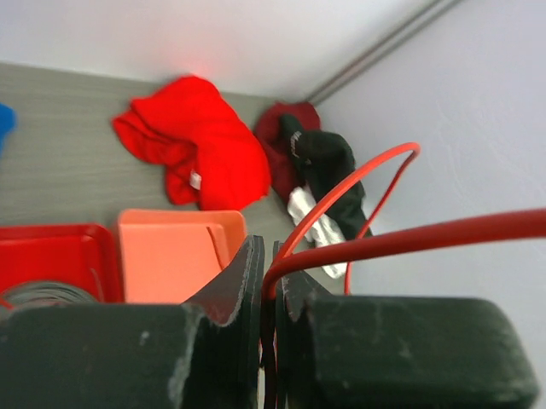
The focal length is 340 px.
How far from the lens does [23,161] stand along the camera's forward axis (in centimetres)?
40.3

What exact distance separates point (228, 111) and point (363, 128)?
0.288 m

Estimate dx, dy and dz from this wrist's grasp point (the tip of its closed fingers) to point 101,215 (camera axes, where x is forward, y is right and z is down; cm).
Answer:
(29.1, -22.5, -0.6)

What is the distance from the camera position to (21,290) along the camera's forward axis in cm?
35.8

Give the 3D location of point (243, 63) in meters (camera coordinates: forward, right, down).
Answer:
(0.588, -0.053, -0.252)

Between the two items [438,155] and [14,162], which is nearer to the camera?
[14,162]

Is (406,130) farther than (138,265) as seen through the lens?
Yes

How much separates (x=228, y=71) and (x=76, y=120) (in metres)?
0.266

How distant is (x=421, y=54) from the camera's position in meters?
0.598

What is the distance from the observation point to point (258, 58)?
1.925 ft

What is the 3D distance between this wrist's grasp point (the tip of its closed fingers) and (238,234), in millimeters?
372

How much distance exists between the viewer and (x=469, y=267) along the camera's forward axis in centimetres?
58.0

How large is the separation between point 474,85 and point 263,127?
14.70 inches

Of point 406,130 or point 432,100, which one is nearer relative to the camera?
point 432,100

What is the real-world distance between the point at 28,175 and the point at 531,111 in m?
0.696

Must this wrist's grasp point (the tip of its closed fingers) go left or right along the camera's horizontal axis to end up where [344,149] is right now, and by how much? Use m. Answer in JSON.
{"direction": "right", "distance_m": 0.117}

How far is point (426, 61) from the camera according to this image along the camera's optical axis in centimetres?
59.3

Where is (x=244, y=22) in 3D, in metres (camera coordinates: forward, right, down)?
(0.492, -0.044, -0.272)

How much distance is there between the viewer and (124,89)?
0.521m

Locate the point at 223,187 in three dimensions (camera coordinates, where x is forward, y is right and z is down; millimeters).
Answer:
(533, -81, -29)

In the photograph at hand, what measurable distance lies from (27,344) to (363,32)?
687 mm

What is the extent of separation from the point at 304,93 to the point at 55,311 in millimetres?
789

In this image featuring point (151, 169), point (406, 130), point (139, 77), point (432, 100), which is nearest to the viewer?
point (151, 169)

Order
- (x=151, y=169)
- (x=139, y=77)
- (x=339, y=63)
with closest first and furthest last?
(x=151, y=169) < (x=139, y=77) < (x=339, y=63)

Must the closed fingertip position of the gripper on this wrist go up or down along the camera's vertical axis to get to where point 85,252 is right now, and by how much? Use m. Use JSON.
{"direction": "down", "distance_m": 0.040}

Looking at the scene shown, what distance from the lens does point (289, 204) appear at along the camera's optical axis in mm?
617

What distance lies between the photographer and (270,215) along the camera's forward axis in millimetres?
632
